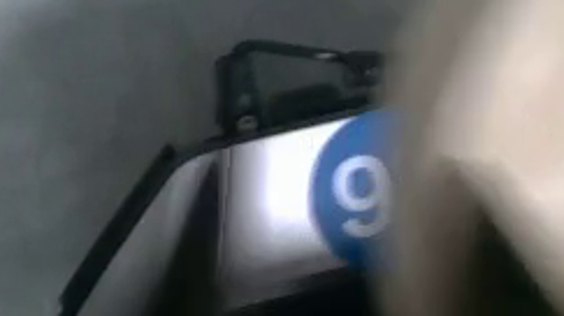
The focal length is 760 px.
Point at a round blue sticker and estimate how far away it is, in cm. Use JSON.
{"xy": [353, 180], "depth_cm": 44.6}
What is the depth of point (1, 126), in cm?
61.0
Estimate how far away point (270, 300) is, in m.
0.46
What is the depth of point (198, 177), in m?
0.43
